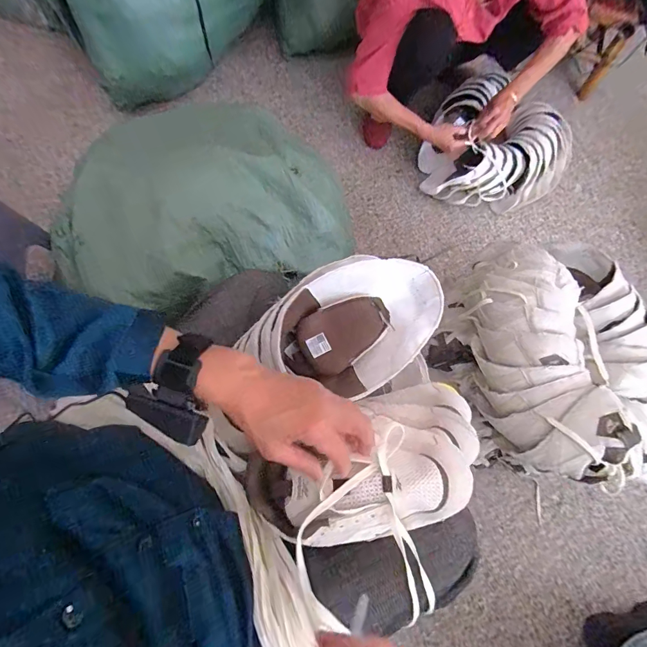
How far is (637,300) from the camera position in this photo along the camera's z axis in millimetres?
621

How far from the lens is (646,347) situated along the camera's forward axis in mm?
596

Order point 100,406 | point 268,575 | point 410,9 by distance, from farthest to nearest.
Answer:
point 410,9, point 100,406, point 268,575

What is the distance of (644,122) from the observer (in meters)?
1.234

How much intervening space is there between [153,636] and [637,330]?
0.768 metres

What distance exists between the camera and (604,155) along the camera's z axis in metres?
1.186

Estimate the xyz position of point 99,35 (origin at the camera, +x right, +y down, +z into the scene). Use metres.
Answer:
(-0.631, -0.812, 1.015)

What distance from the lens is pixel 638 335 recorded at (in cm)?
60.4

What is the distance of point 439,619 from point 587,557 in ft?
1.177

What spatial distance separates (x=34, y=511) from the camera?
27.3cm

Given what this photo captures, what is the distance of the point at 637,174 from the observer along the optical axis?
3.851 ft

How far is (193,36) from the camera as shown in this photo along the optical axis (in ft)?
3.293

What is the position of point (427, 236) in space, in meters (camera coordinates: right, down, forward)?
(0.301, -0.251, 1.047)

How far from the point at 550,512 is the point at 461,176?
0.868m

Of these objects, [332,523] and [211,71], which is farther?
[211,71]

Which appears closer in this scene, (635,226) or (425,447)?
(425,447)

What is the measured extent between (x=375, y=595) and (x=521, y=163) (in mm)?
1083

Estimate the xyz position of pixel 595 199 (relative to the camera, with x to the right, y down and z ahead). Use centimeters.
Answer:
(84.6, -38.7, 112.1)

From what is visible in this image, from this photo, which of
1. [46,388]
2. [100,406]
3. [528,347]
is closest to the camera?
[46,388]

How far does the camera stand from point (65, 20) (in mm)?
1060

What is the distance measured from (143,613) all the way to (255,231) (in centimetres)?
52.4

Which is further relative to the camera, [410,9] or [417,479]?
[410,9]

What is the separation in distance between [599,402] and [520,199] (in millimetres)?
737
